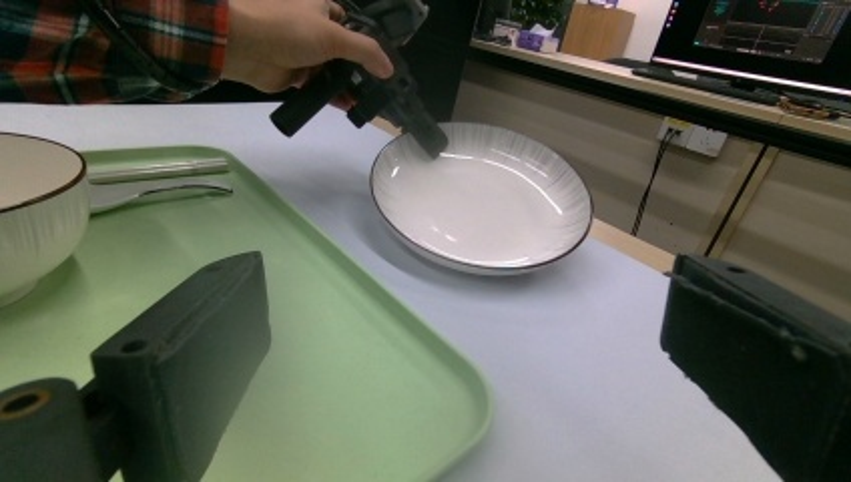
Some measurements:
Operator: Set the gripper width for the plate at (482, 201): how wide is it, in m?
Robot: Roughly 0.175 m.
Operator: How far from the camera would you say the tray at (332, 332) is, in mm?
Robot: Roughly 237 mm.
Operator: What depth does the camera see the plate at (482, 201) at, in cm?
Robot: Roughly 37.3 cm.
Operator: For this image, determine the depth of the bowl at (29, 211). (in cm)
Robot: Roughly 18.3 cm.
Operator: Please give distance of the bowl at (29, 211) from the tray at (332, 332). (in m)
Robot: Roughly 0.143 m.
